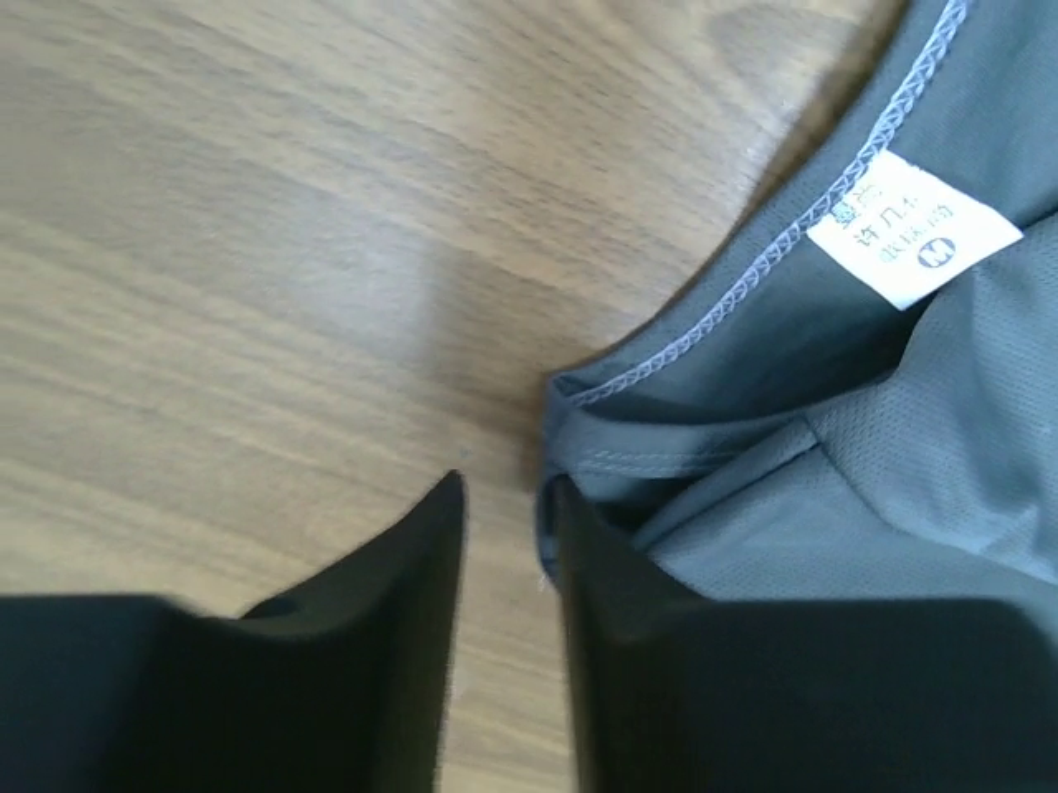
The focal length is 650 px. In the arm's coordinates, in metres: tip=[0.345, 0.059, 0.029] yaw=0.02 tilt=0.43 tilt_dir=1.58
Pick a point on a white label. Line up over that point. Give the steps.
White label: at (905, 232)
Spot straight below the gripper: (507, 453)
Offset right in the picture: about 0.080 m
Offset up in the picture: about 0.056 m
Picture right, in the arm's axes = (cos(yaw), sin(yaw)) = (cos(0.02), sin(0.02)) = (1.000, 0.020)
Picture up, in the arm's axes = (-sin(yaw), cos(yaw)) = (-0.020, 1.000)
Move = offset right * picture right + offset up * picture up = 0.080 * (1.000, 0.020) + 0.056 * (-0.020, 1.000) = (0.079, 0.058) m
New position = tip + move = (0.345, 0.059) + (0.079, 0.058) = (0.424, 0.117) m
Length of the move = sqrt(0.079^2 + 0.058^2) = 0.098 m
Lined up before moving (within 0.02 m)? 0.098 >= 0.02, so no
